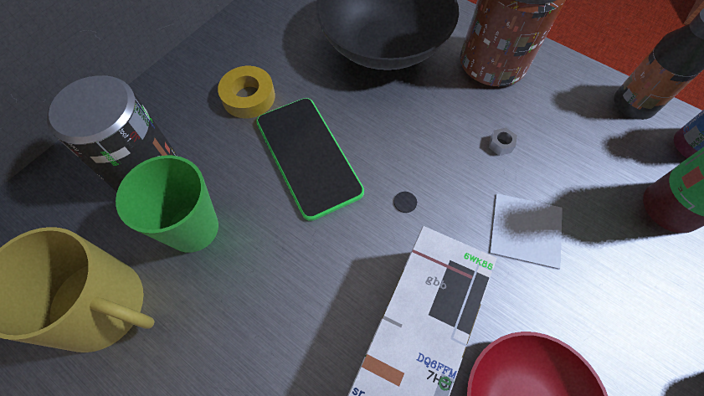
For this image, determine the depth of the spot at column 427, row 350.
approximately 30.6 cm
Give the depth of the mug @ column 52, row 286 relative to the camera.
approximately 38.1 cm
Which is farther from the spot the photo was taken from, the tile @ column 526, row 231 or the spot at column 418, row 33?
the spot at column 418, row 33
What distance is the bowl @ column 387, row 24 from the camera at?
approximately 54.8 cm
